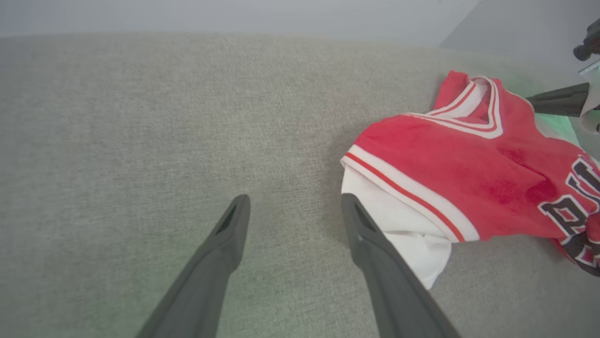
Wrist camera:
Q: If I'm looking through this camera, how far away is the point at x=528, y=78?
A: About 0.39 metres.
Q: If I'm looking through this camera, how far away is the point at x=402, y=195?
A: About 0.15 metres.
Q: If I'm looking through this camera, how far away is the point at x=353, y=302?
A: About 0.16 metres.
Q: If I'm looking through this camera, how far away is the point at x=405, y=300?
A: About 0.06 metres.
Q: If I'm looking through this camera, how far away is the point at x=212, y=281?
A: About 0.07 metres.
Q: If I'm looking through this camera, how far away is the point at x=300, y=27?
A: About 0.46 metres.
